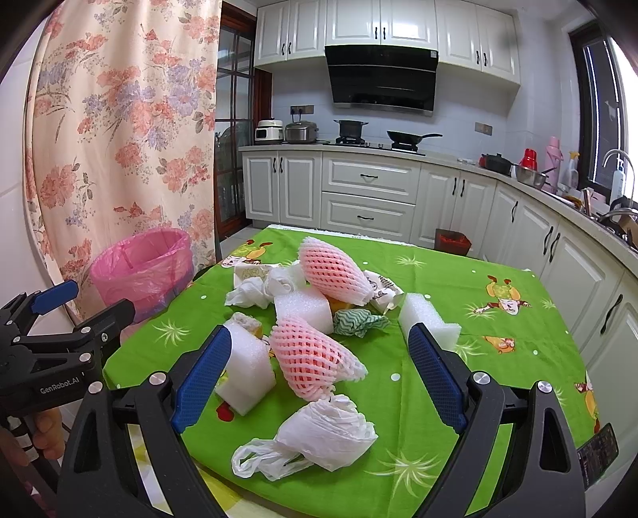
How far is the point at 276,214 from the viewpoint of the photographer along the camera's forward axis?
213.5 cm

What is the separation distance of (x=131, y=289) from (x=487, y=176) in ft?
6.331

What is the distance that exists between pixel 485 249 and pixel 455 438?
170.9 centimetres

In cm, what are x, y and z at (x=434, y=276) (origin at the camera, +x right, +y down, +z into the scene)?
(24.4, 2.9, 48.9)

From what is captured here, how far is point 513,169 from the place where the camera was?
122.5 centimetres

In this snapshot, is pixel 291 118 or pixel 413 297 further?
pixel 291 118

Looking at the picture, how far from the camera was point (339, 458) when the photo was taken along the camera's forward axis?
0.166 metres

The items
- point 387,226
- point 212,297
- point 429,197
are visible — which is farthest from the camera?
point 387,226

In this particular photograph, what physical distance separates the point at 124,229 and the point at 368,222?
5.388ft

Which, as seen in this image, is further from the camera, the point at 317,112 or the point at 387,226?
the point at 317,112

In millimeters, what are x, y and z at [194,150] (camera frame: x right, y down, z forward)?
(-427, -383, 689)

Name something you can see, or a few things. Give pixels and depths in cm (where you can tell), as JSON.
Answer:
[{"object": "pink net sleeve", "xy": [315, 361]}, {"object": "white bag", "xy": [323, 432], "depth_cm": 17.3}]

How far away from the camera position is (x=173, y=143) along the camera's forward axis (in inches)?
23.58

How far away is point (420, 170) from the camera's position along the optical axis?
1.545 m

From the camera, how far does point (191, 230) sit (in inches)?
30.27

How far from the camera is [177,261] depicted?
0.396 metres

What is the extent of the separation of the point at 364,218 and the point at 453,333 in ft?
5.404

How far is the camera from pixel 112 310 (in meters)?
0.112
